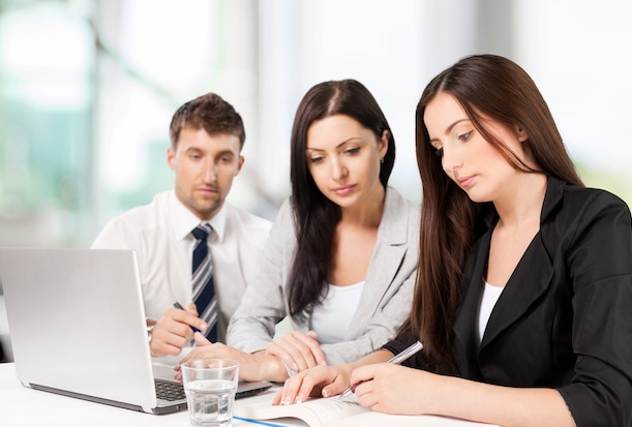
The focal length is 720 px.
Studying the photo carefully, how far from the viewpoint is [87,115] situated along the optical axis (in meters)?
4.01

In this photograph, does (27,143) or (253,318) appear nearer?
(253,318)

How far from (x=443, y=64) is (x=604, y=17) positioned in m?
0.85

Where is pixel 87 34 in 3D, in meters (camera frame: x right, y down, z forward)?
(-1.26, -0.99, 3.99)

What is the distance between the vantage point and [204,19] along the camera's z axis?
435 centimetres

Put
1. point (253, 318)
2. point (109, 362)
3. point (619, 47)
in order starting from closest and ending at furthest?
point (109, 362)
point (253, 318)
point (619, 47)

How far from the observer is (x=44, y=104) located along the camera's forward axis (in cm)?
386

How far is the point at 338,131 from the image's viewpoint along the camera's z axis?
203 cm

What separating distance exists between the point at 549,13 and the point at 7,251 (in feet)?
9.61

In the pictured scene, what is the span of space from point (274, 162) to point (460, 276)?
297cm

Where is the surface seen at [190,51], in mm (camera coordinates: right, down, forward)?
(-747, -969, 4316)

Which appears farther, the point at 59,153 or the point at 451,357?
the point at 59,153

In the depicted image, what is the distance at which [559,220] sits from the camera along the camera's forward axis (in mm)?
1438

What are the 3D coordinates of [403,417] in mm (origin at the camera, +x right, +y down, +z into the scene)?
(152, 353, 1253)

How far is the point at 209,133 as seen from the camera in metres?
2.52

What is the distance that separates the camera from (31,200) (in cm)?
383

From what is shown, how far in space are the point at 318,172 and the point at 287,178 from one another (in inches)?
94.0

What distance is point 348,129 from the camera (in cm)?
204

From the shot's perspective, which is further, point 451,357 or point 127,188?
point 127,188

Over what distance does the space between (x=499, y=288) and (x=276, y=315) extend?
0.79 m

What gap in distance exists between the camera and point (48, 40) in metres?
3.87

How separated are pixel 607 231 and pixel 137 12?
348 centimetres

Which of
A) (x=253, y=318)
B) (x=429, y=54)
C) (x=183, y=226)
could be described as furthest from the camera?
(x=429, y=54)
